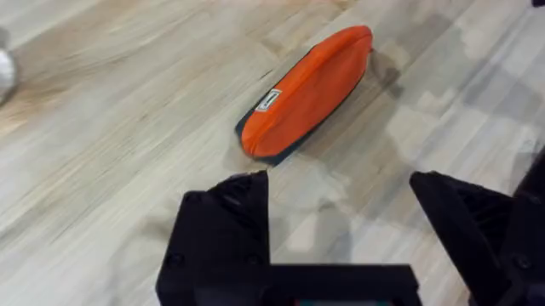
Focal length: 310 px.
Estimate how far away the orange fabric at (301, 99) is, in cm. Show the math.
True size ≈ 22.3 cm
Edge pixels: (248, 153), (370, 31)
Size in the image = √((370 − 248)² + (153 − 31)²) = 173 px
Distance from the camera = focal length × true size ÷ size in the image = 310 × 22.3 ÷ 173 = 40.0 cm
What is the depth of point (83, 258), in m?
0.34
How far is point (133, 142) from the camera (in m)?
0.39
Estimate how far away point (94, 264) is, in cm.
34.4
